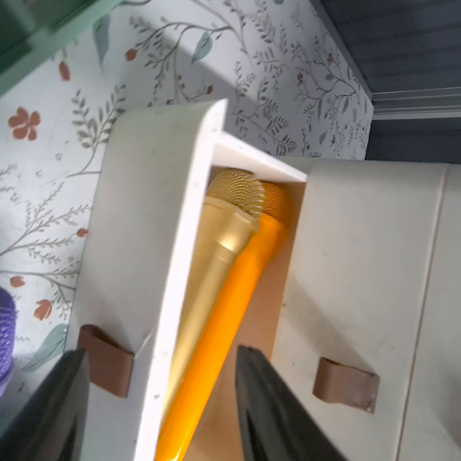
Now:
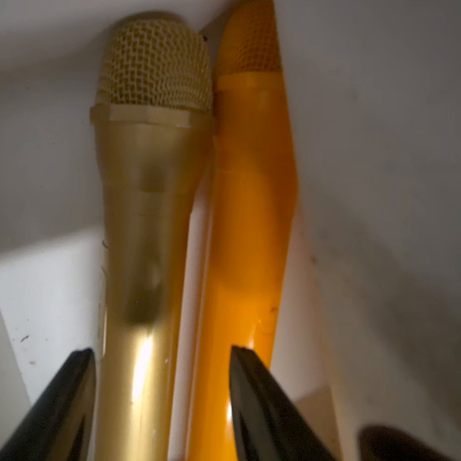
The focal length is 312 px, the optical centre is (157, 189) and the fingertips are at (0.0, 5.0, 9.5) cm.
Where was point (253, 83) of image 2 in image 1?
[268, 221]
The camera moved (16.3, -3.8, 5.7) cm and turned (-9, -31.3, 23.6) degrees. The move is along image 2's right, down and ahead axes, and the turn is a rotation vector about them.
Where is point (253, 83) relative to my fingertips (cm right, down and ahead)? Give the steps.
Match in image 1: (268, 221)
Lens distortion: small
With the camera's turn undone = (268, 221) rotated by (9, 31.3, -23.6) degrees = (531, 57)
Disparity in x = 531 - 253 = 278 px
Pixels from centre = 531 - 157 = 374 px
Depth = (focal length × move right - pixels from centre × move ahead) / disparity = (312 × 16.3 - 374 × 5.7) / 278 = (5085.6 - 2131.8) / 278 = 2953.8 / 278 = 10.6 cm
Right of the camera ≈ 3.3 cm
Down from the camera ≈ -3.4 cm
Offset = (right, down, depth) - fingertips = (3.3, -3.4, 10.6) - (0.0, 5.0, 9.5) = (3.3, -8.4, 1.1) cm
If I closed now, would that point be between the fingertips? no
